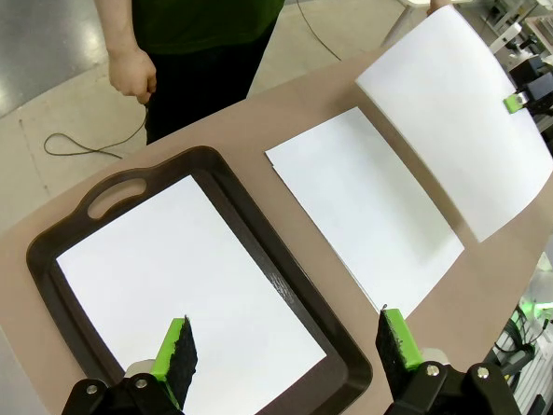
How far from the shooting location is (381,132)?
0.568 metres

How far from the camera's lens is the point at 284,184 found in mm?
479

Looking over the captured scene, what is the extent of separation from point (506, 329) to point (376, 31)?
2.132m

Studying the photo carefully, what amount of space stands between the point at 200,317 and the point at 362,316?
0.725 ft

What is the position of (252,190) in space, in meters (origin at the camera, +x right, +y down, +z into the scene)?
(-0.033, -0.023, 0.461)

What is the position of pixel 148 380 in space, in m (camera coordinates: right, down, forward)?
(-0.042, 0.058, 0.097)

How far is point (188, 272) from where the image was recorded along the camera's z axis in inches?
15.54

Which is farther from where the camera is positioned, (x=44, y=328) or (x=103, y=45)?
(x=103, y=45)

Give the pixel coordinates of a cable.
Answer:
(83, 147)

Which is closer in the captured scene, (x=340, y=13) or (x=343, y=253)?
(x=343, y=253)

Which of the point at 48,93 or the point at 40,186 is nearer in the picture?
the point at 40,186

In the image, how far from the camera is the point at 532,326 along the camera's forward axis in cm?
68.6

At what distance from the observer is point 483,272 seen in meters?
0.534

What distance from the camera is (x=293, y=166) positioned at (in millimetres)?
492

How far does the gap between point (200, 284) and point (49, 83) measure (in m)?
1.570

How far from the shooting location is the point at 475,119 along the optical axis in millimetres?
415

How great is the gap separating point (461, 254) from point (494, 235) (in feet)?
0.402

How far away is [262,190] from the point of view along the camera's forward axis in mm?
466
